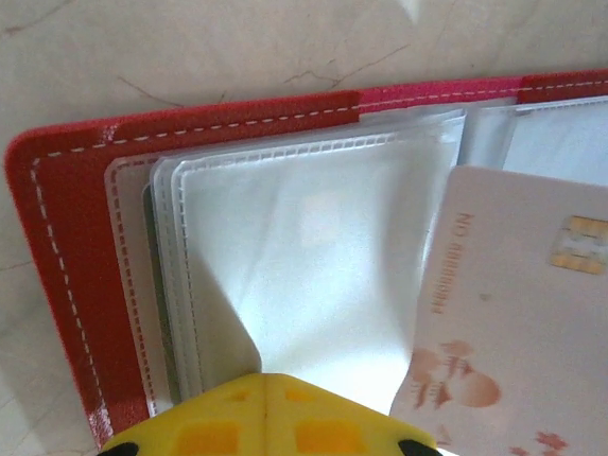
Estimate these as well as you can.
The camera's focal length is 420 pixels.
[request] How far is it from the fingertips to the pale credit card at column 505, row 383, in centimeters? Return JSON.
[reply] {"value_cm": 5.6}
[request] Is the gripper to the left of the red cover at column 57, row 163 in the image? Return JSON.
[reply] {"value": false}
